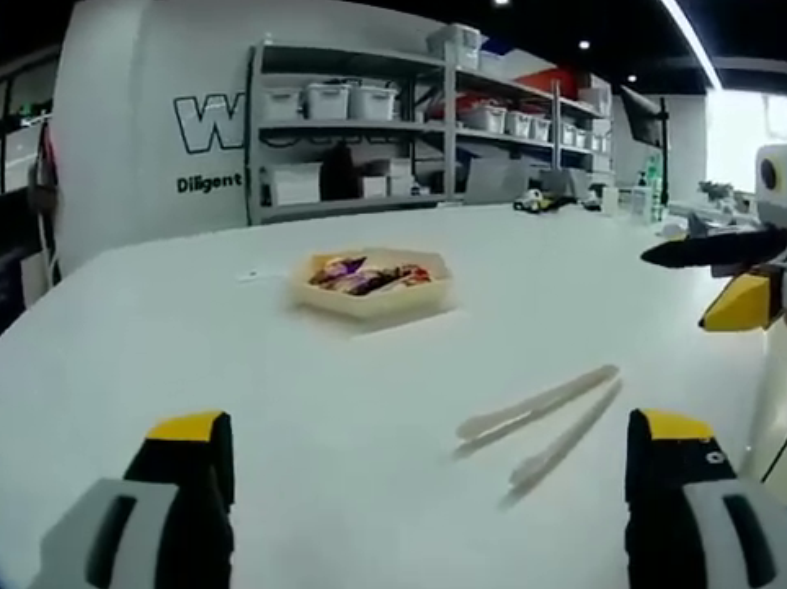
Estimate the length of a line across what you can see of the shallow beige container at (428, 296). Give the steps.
Actual size ≈ 18.1 cm
Edge pixels: (291, 283), (449, 283)
Apparent size = 449 - 291 = 158 px
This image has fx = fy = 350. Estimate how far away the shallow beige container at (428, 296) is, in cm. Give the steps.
Distance = focal length · actual size / apparent size = 350 · 18.1 / 158 = 40.1 cm
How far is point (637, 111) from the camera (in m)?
1.648
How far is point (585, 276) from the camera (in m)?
0.498
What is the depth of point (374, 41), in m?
2.617
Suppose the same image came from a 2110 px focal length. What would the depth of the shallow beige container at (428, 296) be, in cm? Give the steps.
Distance = focal length · actual size / apparent size = 2110 · 18.1 / 158 = 241.7 cm
